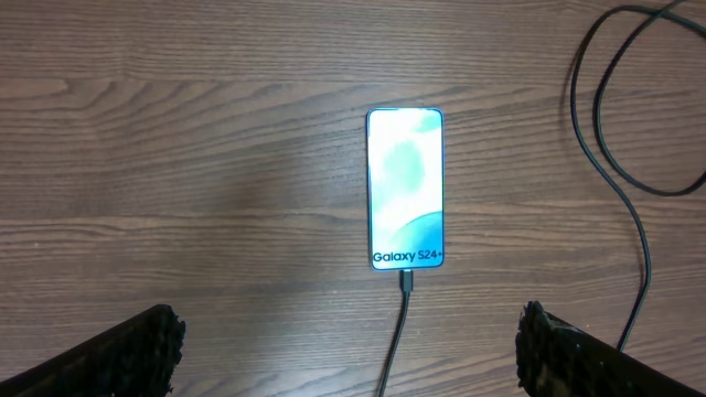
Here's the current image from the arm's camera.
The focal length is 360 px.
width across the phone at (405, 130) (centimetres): 7
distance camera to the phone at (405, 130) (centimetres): 35
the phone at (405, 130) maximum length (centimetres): 16
